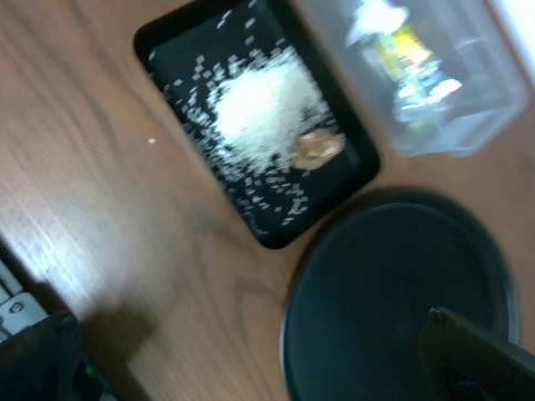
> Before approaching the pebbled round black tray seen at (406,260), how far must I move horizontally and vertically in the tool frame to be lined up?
Right 207 mm, then down 210 mm.
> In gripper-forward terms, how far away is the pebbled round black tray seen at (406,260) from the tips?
327 mm.
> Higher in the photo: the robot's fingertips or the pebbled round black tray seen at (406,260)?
The pebbled round black tray seen at (406,260).
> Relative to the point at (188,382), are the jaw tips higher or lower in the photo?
Higher.
